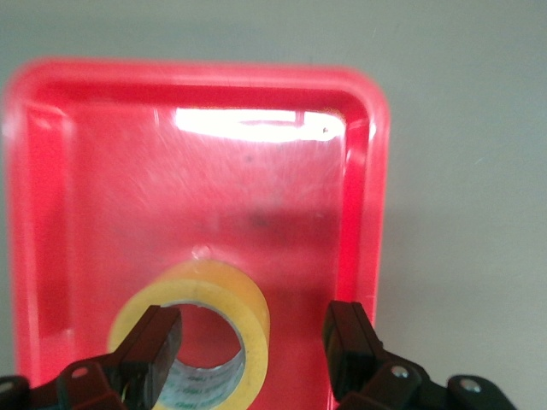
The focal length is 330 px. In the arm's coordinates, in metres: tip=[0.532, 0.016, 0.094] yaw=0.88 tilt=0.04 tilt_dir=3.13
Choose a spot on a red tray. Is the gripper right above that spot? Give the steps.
Red tray: at (147, 166)
Where the gripper would land: (264, 271)
Offset right in the image ≈ -0.089 m
Offset up in the image ≈ 0.084 m
Image right, in the arm's axes = (cos(yaw), sin(yaw)) = (cos(0.88), sin(0.88)) = (0.637, 0.771)
Image up, in the arm's axes = (-sin(yaw), cos(yaw)) = (-0.771, 0.637)
Move = offset right × image right + offset up × image up = -0.089 × (0.637, 0.771) + 0.084 × (-0.771, 0.637) = (-0.121, -0.015) m
Goal = tip + move = (0.532, 0.016) + (-0.121, -0.015) = (0.411, 0.001) m
Distance to move = √((-0.121)² + (-0.015)²) = 0.122 m
Lined up (within 0.02 m)? 0.122 ≥ 0.02, so no
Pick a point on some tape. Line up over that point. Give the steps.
Tape: at (214, 285)
Where the gripper would land: (264, 271)
Offset right in the image ≈ -0.027 m
Offset up in the image ≈ 0.010 m, after correcting for the viewing angle (in raw pixels, the point is below the landing spot)
Image right, in the arm's axes = (cos(yaw), sin(yaw)) = (cos(0.88), sin(0.88)) = (0.637, 0.771)
Image up, in the arm's axes = (-sin(yaw), cos(yaw)) = (-0.771, 0.637)
Move = offset right × image right + offset up × image up = -0.027 × (0.637, 0.771) + 0.010 × (-0.771, 0.637) = (-0.025, -0.014) m
Goal = tip + move = (0.532, 0.016) + (-0.025, -0.014) = (0.507, 0.002) m
Distance to move = √((-0.025)² + (-0.014)²) = 0.029 m
Lined up already (within 0.02 m)? 0.029 ≥ 0.02, so no
